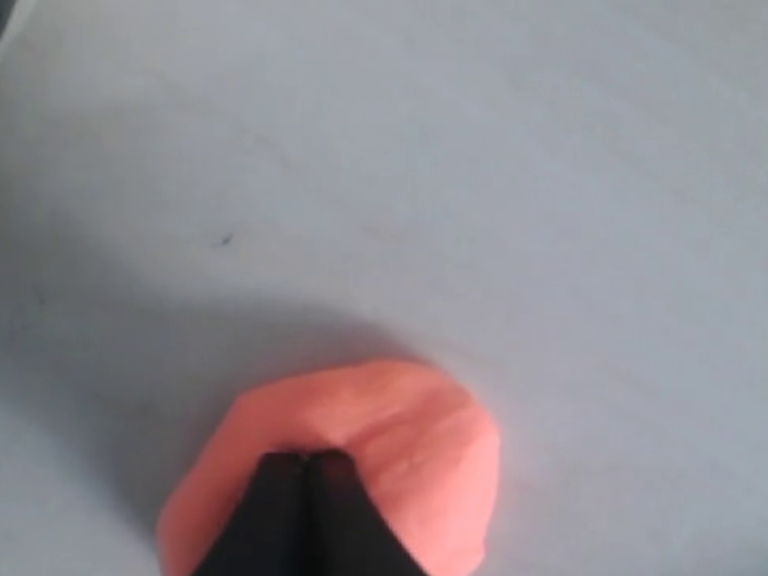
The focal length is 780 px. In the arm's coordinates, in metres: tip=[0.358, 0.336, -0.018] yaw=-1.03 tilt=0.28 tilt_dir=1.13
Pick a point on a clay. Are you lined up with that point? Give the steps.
Clay: pixel (421, 438)
Spot straight below the gripper: (314, 502)
Offset right in the picture ≈ 0.016 m
Offset up in the picture ≈ 0.014 m
Picture right, in the arm's axes = (cos(yaw), sin(yaw)) = (cos(-1.03), sin(-1.03)) = (0.515, -0.857)
Picture up, in the arm's axes = (-sin(yaw), cos(yaw)) = (0.857, 0.515)
Move = offset right × picture right + offset up × picture up = 0.016 × (0.515, -0.857) + 0.014 × (0.857, 0.515) = (0.020, -0.007) m
Goal = tip + move = (0.358, 0.336) + (0.020, -0.007) = (0.378, 0.329) m
Length of the move = √(0.020² + (-0.007)²) = 0.021 m
Lined up (within 0.02 m)? 0.021 ≥ 0.02, so no
